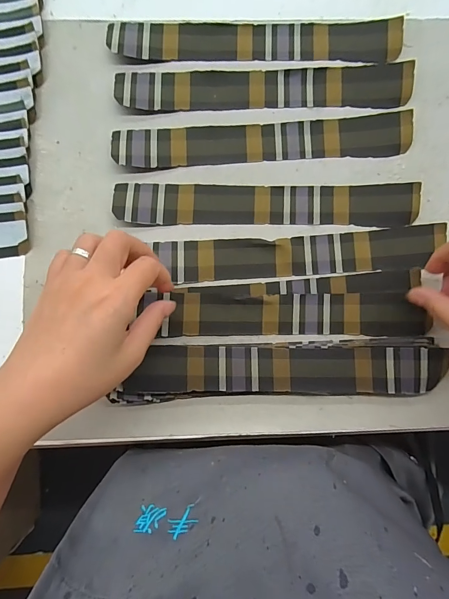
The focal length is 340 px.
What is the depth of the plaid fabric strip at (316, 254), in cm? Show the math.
Opposite edges: (160, 261), (443, 242)
Actual size: about 24.2 cm
Size in the image = sqrt((443 - 160)^2 + (261 - 242)^2) = 284 px
Distance from the camera = focal length * actual size / size in the image = 340 * 24.2 / 284 = 29.0 cm
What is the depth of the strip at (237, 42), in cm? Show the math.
Opposite edges: (107, 45), (402, 40)
Actual size: about 26.4 cm
Size in the image = sqrt((402 - 107)^2 + (45 - 40)^2) = 295 px
Distance from the camera = focal length * actual size / size in the image = 340 * 26.4 / 295 = 30.4 cm
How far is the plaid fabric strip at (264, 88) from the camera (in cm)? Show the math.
Opposite edges: (113, 96), (414, 84)
Actual size: about 26.5 cm
Size in the image = sqrt((414 - 113)^2 + (96 - 84)^2) = 301 px
Distance from the camera = focal length * actual size / size in the image = 340 * 26.5 / 301 = 29.9 cm
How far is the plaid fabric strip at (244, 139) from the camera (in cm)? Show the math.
Opposite edges: (110, 154), (413, 133)
Actual size: about 26.7 cm
Size in the image = sqrt((413 - 110)^2 + (154 - 133)^2) = 304 px
Distance from the camera = focal length * actual size / size in the image = 340 * 26.7 / 304 = 29.9 cm
